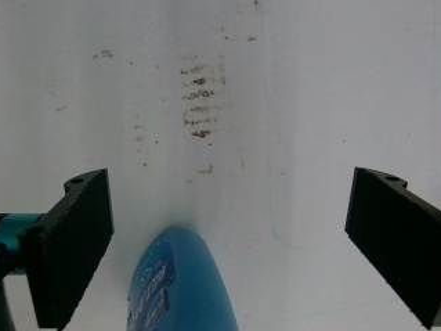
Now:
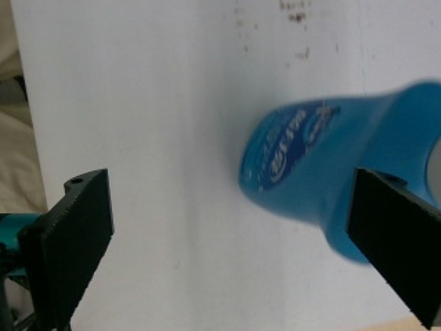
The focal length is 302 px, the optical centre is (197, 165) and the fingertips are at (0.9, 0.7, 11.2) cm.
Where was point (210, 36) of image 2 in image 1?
[107, 151]
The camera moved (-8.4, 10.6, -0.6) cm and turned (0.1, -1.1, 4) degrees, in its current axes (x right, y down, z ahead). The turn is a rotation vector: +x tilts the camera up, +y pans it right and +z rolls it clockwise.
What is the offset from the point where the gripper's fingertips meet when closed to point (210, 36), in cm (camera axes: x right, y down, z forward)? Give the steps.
Same point in image 1: (107, 151)
Lens distortion: small
Corrected for the turn = (107, 151) rotated by (-0.1, 1.1, -4) degrees = (113, 158)
Shift in y = 158 - 36 = 122 px
Pixels from centre = 158 - 165 = -7 px
Depth = (focal length × move down - pixels from centre × move ahead) / shift = (302 × 10.6 - (-7) × (-0.6)) / 122 = (3201.2 - 4.2) / 122 = 3197 / 122 = 26.2 cm
Right of the camera = (x - centre x) × depth / focal length = (210 - 197) × 26.2 / 302 = 1.1 cm
Down from the camera = (y - centre y) × depth / focal length = (36 - 165) × 26.2 / 302 = -11.2 cm
Offset = (right, down, depth) - fingertips = (1.1, -11.2, 26.2) - (0.9, 0.7, 11.2) = (0.2, -11.9, 15.0) cm
Between the fingers? no
